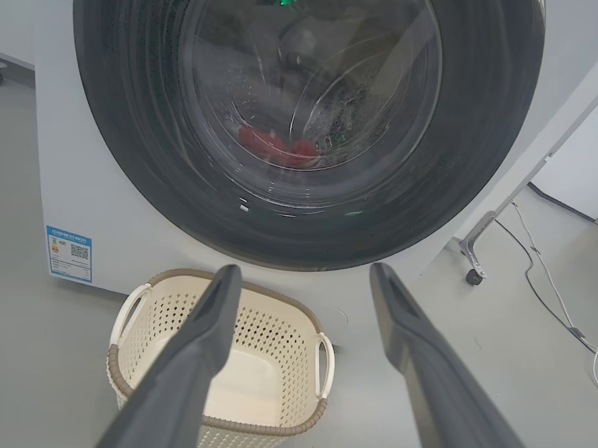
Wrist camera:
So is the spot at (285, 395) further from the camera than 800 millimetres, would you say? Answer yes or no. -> No.
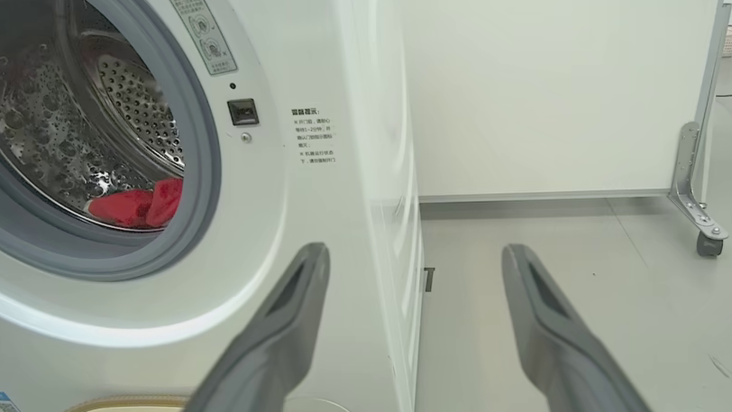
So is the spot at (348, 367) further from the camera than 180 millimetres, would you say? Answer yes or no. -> Yes.
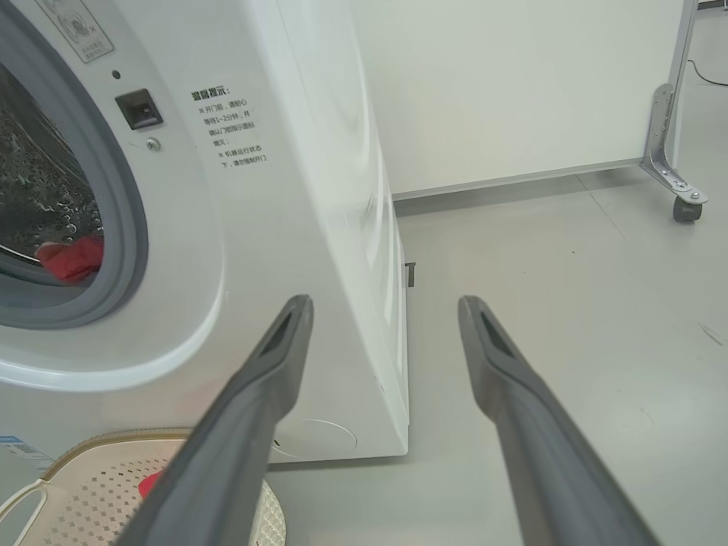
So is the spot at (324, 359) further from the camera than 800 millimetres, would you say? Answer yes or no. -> No.
